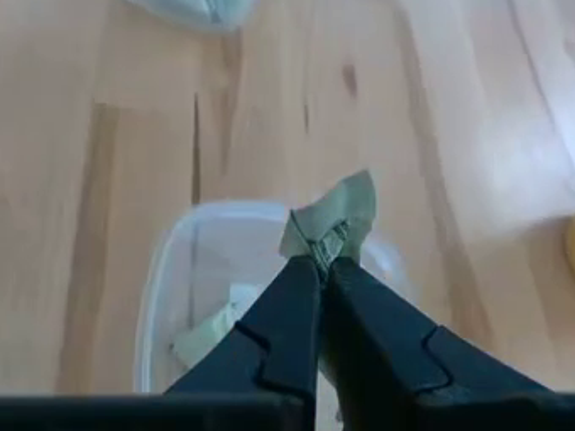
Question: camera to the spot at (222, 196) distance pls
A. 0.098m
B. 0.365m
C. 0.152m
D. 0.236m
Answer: D. 0.236m

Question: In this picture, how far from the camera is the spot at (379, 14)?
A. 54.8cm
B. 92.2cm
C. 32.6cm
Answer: C. 32.6cm

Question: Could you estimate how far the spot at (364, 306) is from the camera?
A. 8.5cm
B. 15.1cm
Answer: A. 8.5cm

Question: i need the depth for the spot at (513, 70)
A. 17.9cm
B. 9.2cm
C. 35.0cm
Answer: C. 35.0cm

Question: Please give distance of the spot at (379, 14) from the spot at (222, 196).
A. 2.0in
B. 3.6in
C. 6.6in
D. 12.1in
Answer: C. 6.6in

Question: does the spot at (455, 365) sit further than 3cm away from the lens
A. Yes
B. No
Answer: A. Yes

